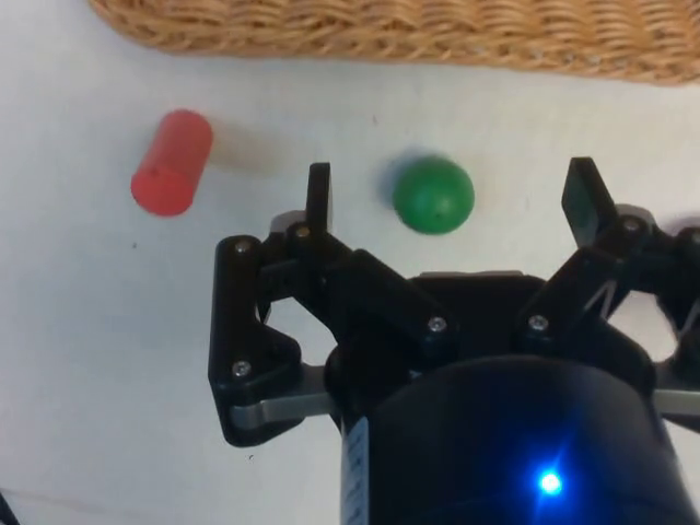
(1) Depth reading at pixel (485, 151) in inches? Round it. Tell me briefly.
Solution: Looking through the camera, pixel (485, 151) is about 15 inches away.
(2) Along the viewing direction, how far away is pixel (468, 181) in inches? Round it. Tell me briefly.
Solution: In this image, the depth of pixel (468, 181) is roughly 14 inches.
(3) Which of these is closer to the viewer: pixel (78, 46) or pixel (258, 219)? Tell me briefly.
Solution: Looking at pixel (78, 46) and pixel (258, 219), what sits nearer the lens is pixel (78, 46).
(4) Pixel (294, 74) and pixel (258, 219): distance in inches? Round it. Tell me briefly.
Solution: A string stretched from pixel (294, 74) to pixel (258, 219) would measure 4 inches.
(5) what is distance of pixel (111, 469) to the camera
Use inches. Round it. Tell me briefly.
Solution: The distance from the camera to pixel (111, 469) is 22 inches.
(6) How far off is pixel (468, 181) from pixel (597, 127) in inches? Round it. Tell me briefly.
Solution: distance from pixel (597, 127) to pixel (468, 181) is roughly 3 inches
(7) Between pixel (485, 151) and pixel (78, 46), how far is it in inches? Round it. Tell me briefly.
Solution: Straight-line distance, pixel (78, 46) to pixel (485, 151): 9 inches.
